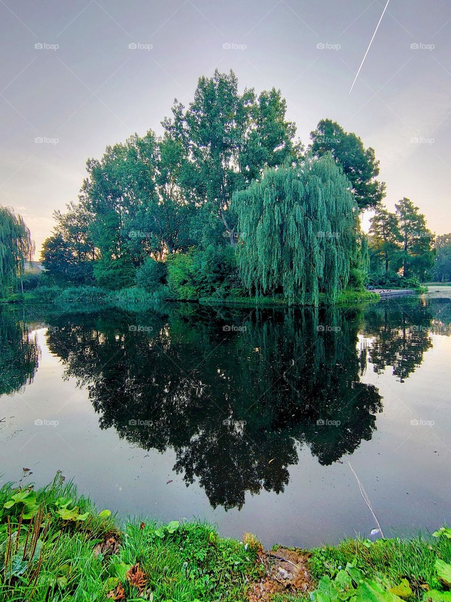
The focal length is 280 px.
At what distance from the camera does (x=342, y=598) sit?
1.41m

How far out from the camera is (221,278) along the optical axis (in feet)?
81.1

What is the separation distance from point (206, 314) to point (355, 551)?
47.0 ft

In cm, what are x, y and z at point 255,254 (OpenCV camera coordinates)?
(174, -269, 1617)

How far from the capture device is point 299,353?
721 cm

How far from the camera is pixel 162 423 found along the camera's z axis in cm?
397

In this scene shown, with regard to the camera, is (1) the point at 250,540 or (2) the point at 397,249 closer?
(1) the point at 250,540

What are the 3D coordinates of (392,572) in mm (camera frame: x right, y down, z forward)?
(999, 1616, 1676)

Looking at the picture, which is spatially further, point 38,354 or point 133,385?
point 38,354

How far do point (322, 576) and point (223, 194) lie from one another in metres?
24.5

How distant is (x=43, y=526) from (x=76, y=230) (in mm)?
43846

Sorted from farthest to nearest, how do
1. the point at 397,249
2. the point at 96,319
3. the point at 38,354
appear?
the point at 397,249 > the point at 96,319 > the point at 38,354

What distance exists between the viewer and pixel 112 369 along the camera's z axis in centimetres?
637

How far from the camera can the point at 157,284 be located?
3008cm

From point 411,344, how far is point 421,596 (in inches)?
310

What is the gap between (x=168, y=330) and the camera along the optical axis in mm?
11094

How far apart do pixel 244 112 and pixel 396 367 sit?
77.3 feet

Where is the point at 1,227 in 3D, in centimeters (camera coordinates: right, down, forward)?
(-1558, -508, 1955)

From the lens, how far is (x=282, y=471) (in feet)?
9.62

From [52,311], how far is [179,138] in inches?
708

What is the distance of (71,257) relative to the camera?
38.3 metres

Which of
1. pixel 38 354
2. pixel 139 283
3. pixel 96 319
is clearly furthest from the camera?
pixel 139 283

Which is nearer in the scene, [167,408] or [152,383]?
[167,408]
